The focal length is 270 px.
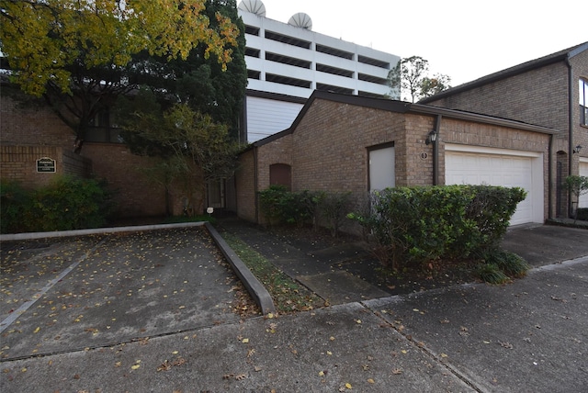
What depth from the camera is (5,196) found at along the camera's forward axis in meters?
7.62

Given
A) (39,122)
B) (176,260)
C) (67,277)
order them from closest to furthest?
(67,277) < (176,260) < (39,122)

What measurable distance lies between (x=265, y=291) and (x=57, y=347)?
7.36 ft

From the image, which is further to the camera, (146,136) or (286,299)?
(146,136)

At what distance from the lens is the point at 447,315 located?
10.7ft

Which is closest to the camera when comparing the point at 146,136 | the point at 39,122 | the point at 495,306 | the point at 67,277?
the point at 495,306

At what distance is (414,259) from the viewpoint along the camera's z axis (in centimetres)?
458

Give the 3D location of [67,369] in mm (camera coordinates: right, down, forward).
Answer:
(-1998, 1528, 2391)

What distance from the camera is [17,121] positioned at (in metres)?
12.1

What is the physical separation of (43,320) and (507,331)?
536 cm

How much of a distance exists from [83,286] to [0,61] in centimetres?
1342

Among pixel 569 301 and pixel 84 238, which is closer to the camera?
pixel 569 301

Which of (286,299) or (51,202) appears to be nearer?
(286,299)

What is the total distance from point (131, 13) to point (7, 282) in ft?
18.5

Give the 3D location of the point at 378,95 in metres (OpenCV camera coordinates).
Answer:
(11.26, -13.47, 36.28)

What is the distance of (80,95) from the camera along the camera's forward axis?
37.3ft

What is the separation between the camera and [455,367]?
2342 millimetres

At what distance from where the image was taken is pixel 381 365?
2.38 metres

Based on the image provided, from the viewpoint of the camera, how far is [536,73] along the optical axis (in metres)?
10.6

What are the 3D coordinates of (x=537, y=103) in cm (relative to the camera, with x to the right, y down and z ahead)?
(952, -365, 1061)

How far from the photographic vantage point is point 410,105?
5.73 meters

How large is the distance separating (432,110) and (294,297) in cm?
500

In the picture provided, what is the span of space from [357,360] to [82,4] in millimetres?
7994
